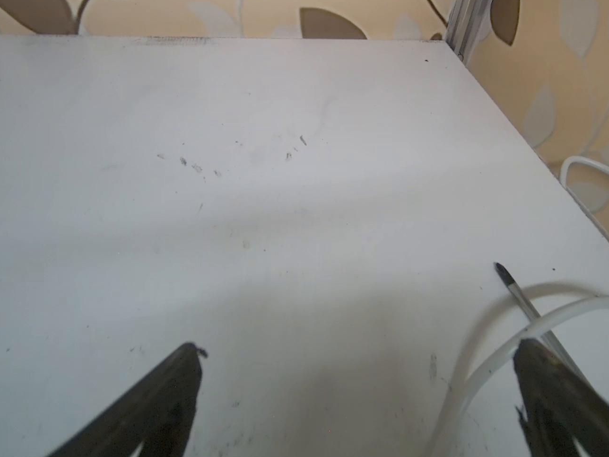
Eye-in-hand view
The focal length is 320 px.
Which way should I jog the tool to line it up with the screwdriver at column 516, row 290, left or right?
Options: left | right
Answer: right
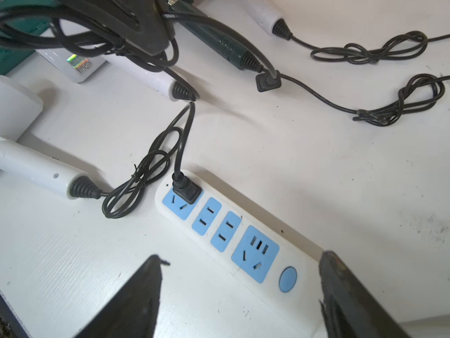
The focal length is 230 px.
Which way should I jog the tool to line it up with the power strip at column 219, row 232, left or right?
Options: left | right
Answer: left
